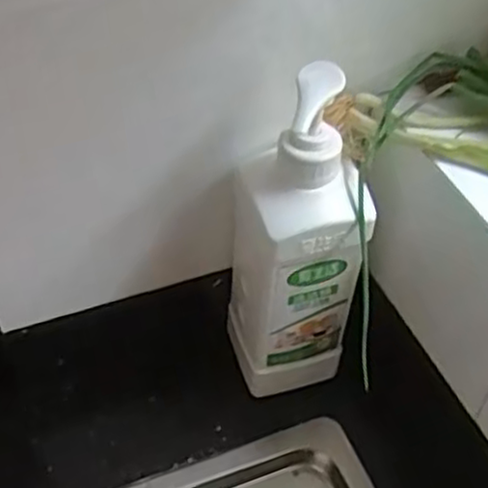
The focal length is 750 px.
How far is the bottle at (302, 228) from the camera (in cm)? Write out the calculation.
Edge pixels: (307, 64), (287, 391)
Real span ≈ 23.1 cm
Span in the image = sqrt((307 - 287)^2 + (391 - 64)^2) = 328 px
Distance from the camera = focal length * real span / span in the image = 750 * 23.1 / 328 = 52.8 cm
